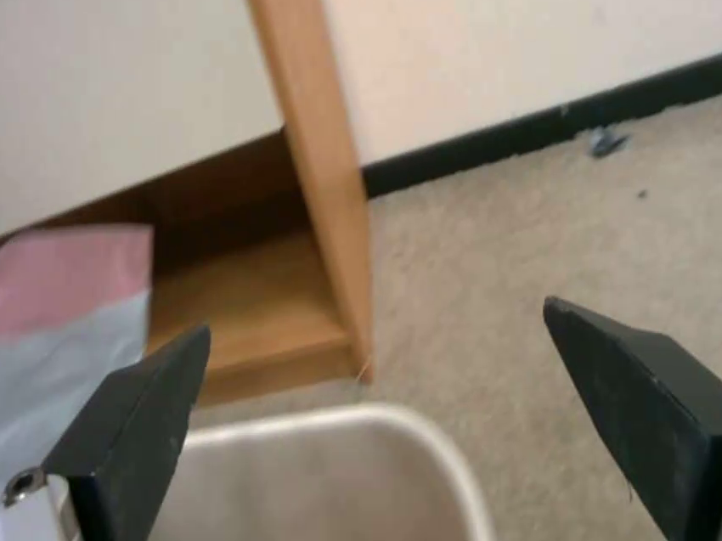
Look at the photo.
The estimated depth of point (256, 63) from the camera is 14.2 in.
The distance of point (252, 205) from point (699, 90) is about 31.3 in.
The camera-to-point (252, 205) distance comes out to 28.6 in.
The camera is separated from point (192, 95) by 14.5 in.
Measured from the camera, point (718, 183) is 23.7 in away.
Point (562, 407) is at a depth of 17.5 in.
